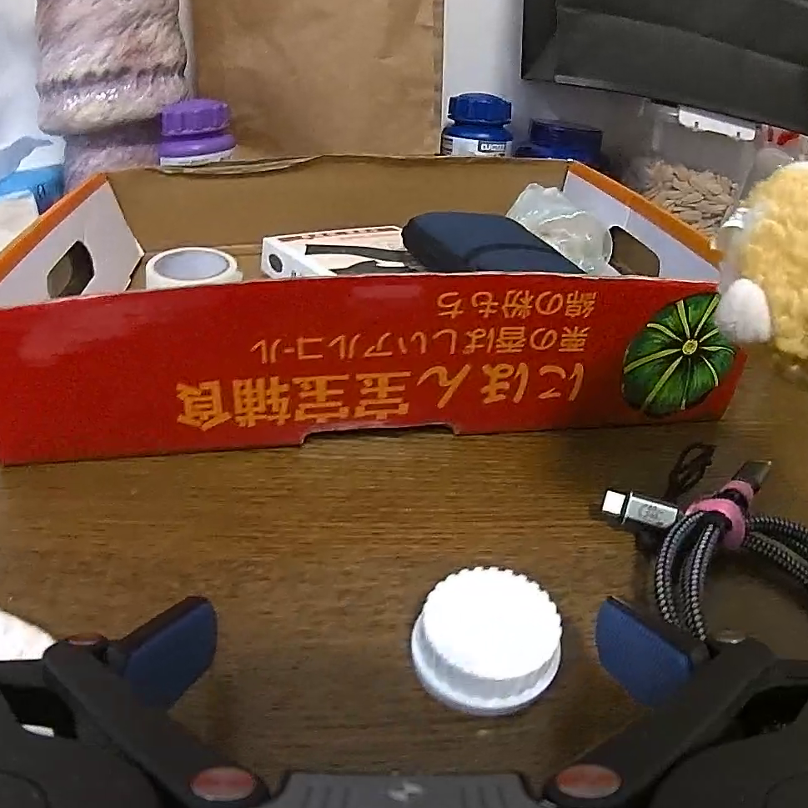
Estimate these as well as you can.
Prompt: What does the white ribbed cap measure across? Round it.
Response: 4 centimeters

Prompt: Could you estimate how far the tape roll located at <187, 267> is from the camera? Round it.
Response: 32 centimeters

Prompt: How far off is the white ribbed cap from whoever took this picture? Round it.
Response: 16 centimeters

Prompt: The red cardboard box located at <76, 360> from the white ribbed cap located at <488, 628>, distance? Round it.
Response: 16 centimeters

